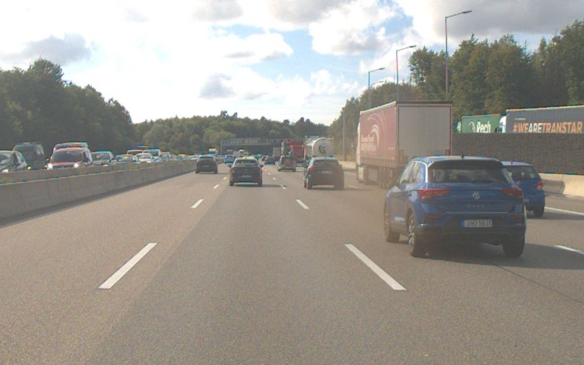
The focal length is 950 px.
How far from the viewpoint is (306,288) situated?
1132 cm

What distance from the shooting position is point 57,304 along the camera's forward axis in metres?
9.89

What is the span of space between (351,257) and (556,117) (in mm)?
53977

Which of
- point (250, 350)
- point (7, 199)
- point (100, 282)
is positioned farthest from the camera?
point (7, 199)

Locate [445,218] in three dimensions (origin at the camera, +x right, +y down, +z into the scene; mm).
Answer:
(2137, 471, 13314)

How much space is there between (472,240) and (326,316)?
4.59 metres

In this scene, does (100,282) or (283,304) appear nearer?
(283,304)

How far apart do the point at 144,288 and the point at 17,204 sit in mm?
14560

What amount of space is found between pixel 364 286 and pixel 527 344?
3.66 m

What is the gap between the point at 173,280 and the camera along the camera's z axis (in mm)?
11983

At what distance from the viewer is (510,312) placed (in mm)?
9475

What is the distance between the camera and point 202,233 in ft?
63.5

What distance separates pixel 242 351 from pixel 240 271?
5.30m

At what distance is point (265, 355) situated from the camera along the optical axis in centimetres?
746

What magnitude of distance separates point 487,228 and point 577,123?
52.2m

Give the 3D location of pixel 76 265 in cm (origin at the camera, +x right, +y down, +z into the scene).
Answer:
(-307, 113, 1351)

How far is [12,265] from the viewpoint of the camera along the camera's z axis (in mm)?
13411

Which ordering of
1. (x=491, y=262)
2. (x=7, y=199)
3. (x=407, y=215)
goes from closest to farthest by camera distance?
(x=491, y=262), (x=407, y=215), (x=7, y=199)

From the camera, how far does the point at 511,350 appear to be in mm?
7677

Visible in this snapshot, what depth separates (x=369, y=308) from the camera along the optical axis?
389 inches

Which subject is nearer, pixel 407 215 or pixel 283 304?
pixel 283 304

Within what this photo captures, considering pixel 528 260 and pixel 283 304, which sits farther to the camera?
pixel 528 260

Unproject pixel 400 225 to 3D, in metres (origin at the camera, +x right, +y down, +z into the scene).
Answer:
(1.88, 0.72, 16.58)
